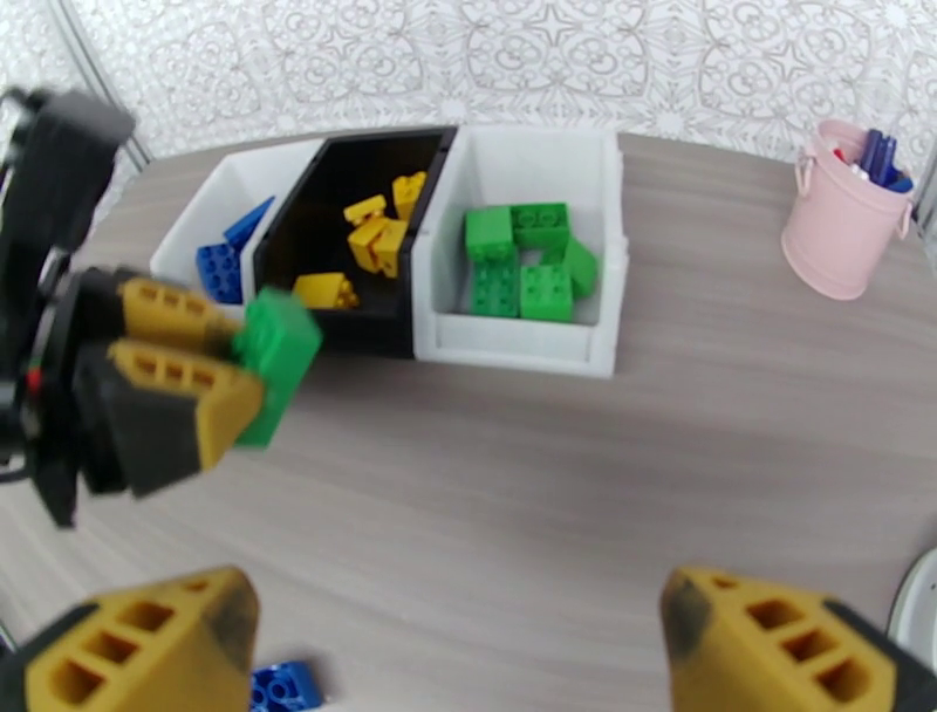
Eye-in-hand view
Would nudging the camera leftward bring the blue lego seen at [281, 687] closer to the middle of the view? yes
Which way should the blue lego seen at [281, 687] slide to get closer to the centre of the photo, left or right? right
